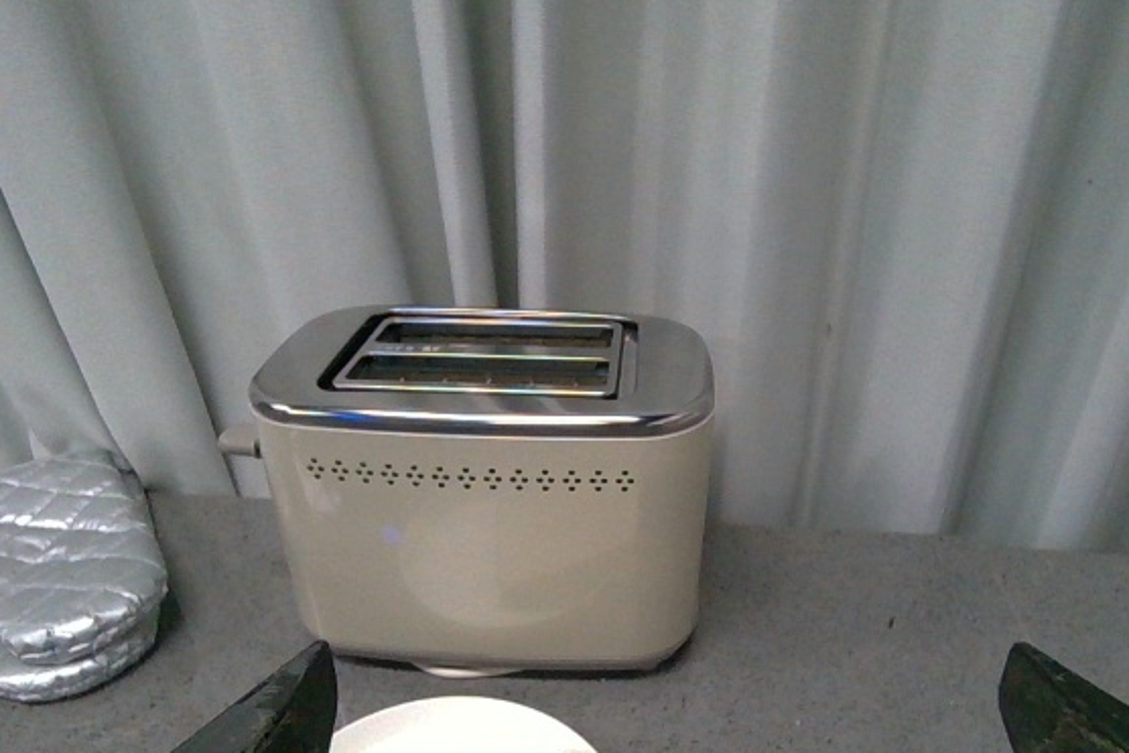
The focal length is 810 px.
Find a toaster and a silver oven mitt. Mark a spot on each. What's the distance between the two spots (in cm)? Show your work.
Toaster: at (488, 473), depth ≈ 41.0 cm
Silver oven mitt: at (49, 559), depth ≈ 54.8 cm
Gap across the image ≈ 32.2 cm
Depth gap = 54.8 − 41.0 = 13.8 cm
Total distance = √(gap across the image² + depth gap²) = √(32.2² + 13.8²) = 35.0 cm
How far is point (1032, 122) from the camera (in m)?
0.472
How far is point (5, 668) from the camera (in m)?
0.473
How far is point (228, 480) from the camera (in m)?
0.682
